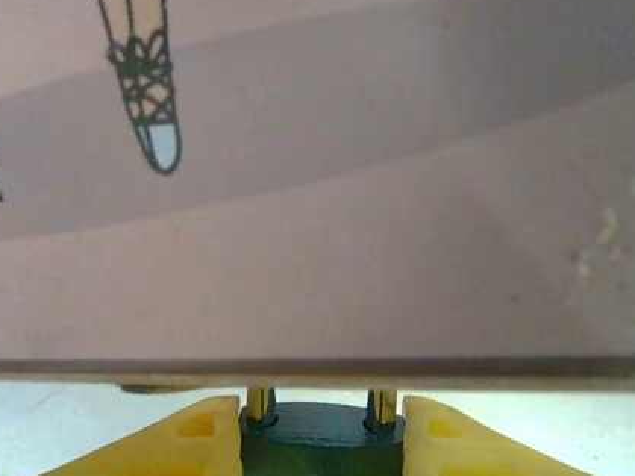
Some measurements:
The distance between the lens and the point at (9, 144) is fifty-five millimetres.
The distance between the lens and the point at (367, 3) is thirty-nine millimetres.
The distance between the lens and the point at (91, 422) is one hundred ninety millimetres.
